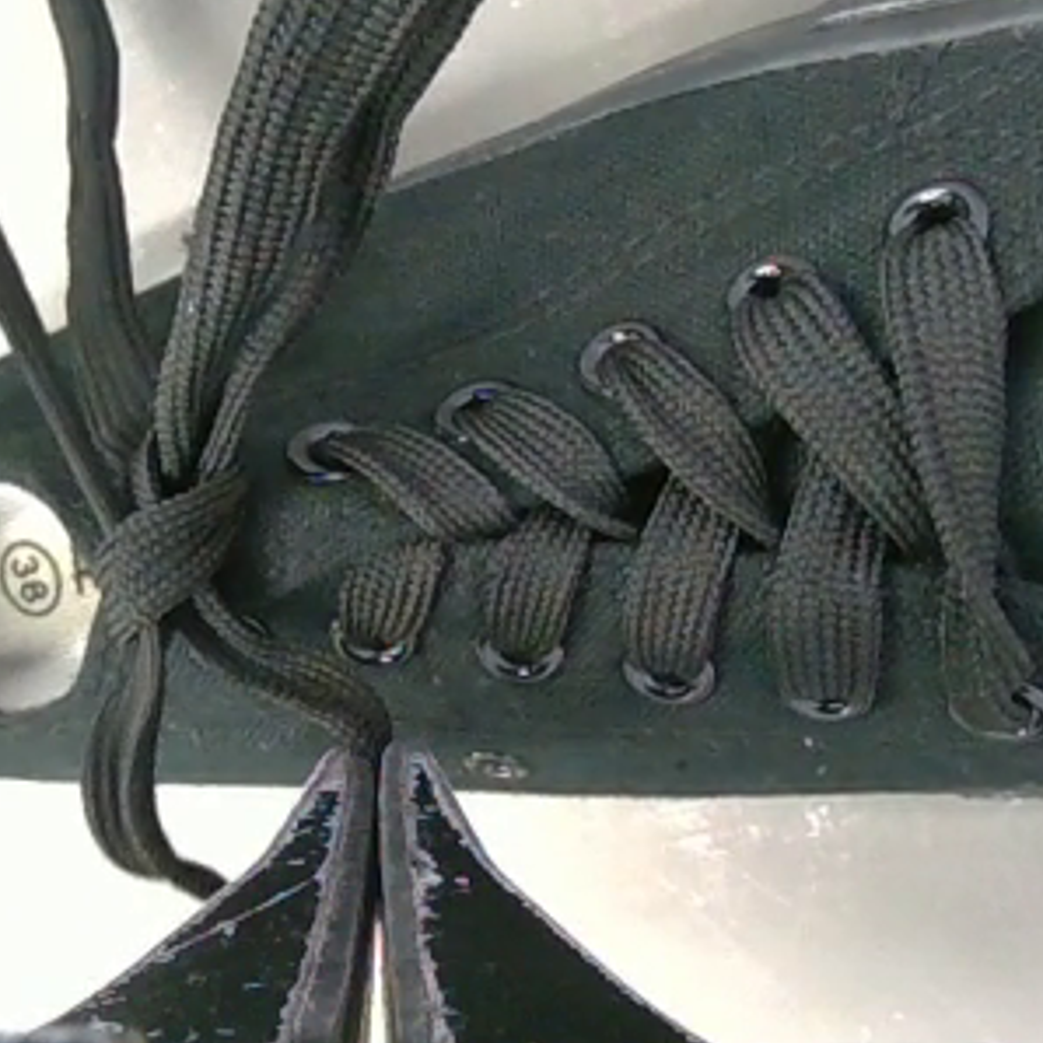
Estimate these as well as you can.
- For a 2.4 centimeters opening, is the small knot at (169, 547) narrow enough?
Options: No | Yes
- Yes
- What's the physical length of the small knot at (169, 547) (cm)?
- 2.1 centimeters
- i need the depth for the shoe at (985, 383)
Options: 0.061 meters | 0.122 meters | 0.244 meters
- 0.122 meters
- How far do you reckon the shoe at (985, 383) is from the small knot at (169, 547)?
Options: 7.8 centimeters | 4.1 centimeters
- 7.8 centimeters
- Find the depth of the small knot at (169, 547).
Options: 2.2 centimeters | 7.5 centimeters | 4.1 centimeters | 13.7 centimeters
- 13.7 centimeters
